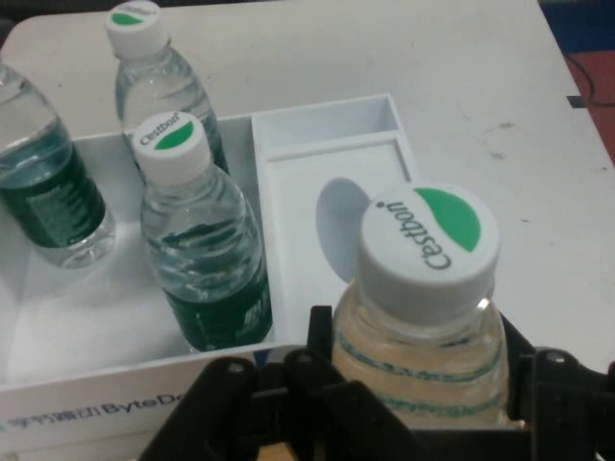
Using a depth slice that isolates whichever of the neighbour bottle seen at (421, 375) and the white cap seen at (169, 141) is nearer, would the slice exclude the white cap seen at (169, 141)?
yes

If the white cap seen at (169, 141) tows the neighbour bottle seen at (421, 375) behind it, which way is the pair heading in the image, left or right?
left

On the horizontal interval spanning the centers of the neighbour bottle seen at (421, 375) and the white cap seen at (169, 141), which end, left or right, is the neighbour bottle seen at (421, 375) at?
right

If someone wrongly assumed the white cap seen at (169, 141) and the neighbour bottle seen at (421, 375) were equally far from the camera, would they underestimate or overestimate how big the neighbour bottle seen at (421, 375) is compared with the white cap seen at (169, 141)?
overestimate

